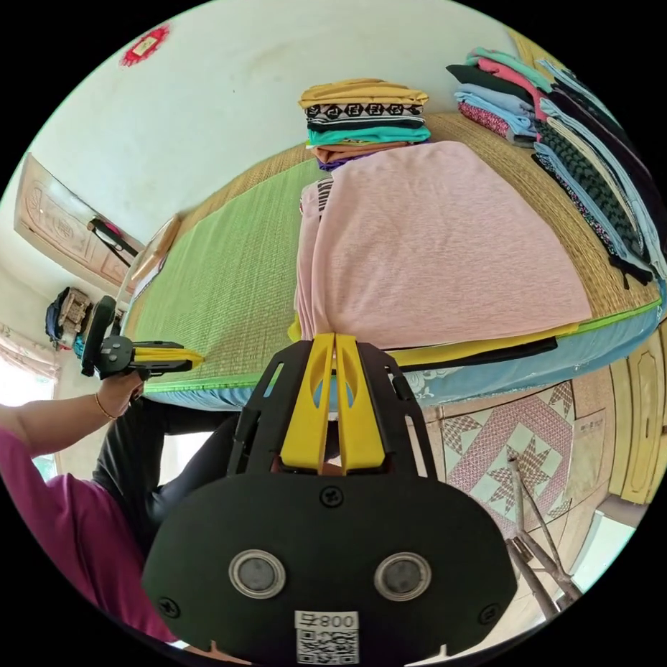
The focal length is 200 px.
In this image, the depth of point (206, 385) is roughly 35.7 cm.
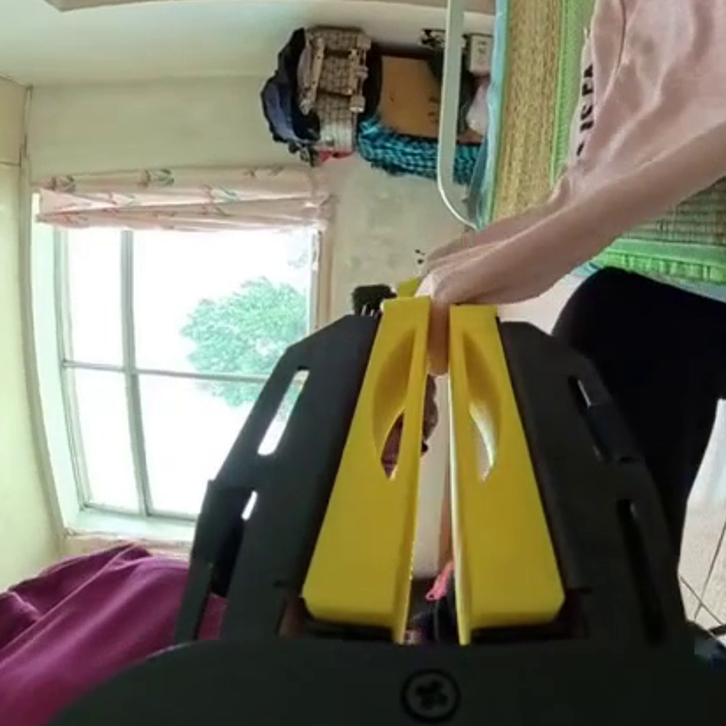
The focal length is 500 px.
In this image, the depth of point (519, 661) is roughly 4.9 cm.
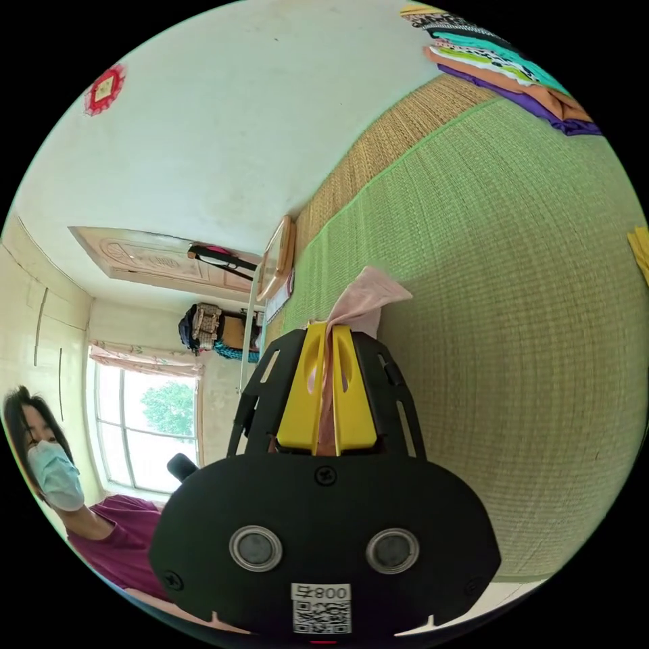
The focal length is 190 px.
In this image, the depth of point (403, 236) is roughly 32.7 cm.
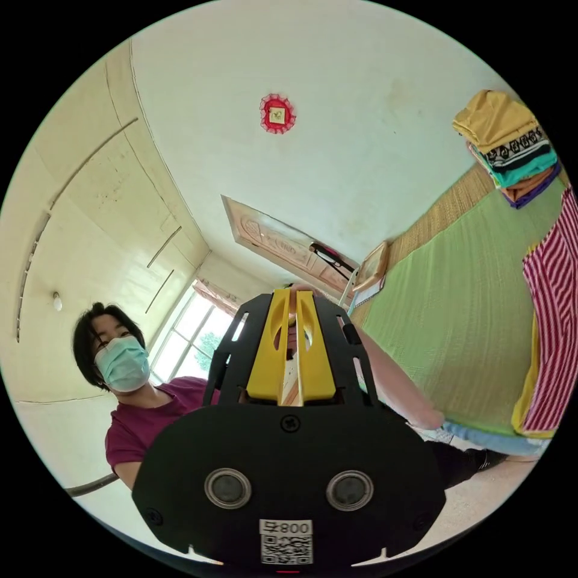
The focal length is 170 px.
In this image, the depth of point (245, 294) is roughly 375.8 cm.
